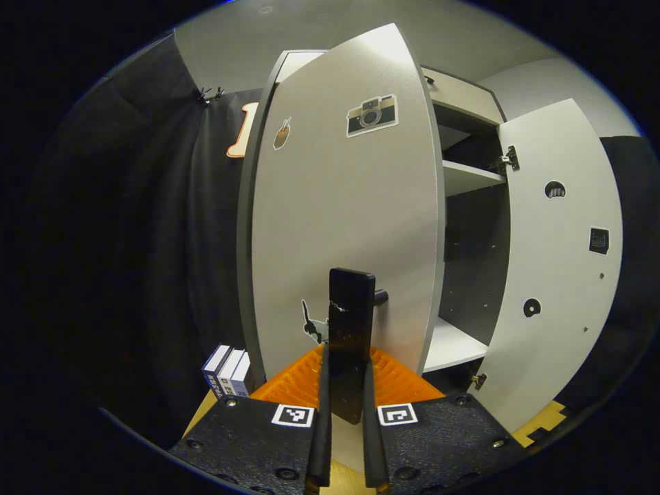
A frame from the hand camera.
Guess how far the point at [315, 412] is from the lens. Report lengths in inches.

Maybe 2.4 in.

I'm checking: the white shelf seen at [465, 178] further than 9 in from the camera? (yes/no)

Yes.

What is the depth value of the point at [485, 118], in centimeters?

Approximately 29.9 cm.

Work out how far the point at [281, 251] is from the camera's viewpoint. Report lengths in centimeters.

That's 22.4 cm.

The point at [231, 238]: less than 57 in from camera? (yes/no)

Yes.

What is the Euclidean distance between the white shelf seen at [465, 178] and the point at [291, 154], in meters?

Straight line: 0.366 m.

